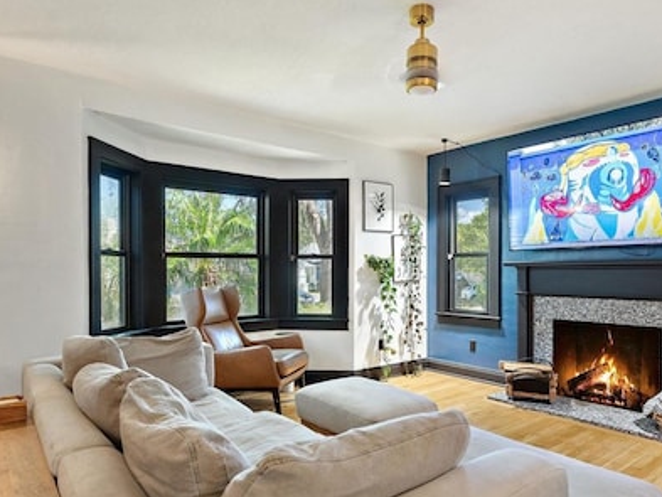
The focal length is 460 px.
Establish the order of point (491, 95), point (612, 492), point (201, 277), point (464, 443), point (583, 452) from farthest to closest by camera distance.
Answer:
point (201, 277), point (491, 95), point (583, 452), point (612, 492), point (464, 443)

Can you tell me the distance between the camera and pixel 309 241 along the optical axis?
4935 millimetres

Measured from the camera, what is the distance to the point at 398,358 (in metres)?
5.01

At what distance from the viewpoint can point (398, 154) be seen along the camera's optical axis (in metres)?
5.14

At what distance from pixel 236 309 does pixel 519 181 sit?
2.84 meters

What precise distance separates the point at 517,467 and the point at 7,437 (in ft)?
5.63

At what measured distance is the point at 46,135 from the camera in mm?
3221

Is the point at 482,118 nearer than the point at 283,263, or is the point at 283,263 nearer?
the point at 482,118

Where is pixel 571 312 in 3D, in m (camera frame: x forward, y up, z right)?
(3.82, -0.56, 2.10)

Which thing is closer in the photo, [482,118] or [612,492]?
[612,492]

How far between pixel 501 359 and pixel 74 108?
13.5 ft

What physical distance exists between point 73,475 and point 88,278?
98.1 inches

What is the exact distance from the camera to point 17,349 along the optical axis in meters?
3.05

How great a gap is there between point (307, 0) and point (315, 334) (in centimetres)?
317

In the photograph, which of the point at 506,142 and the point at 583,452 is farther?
the point at 506,142

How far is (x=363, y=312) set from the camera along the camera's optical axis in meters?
4.75

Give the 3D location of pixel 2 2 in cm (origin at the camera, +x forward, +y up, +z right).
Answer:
(251, 119, -158)

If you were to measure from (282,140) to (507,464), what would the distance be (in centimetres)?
363

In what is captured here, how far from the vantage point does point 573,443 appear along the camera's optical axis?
2.89 meters

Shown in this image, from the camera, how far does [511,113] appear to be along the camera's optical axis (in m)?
3.87

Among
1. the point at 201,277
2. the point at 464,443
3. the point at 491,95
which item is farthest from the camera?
the point at 201,277

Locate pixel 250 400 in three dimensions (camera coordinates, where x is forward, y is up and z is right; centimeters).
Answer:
(402, -132, -68)

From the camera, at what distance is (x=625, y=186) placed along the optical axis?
3474 millimetres
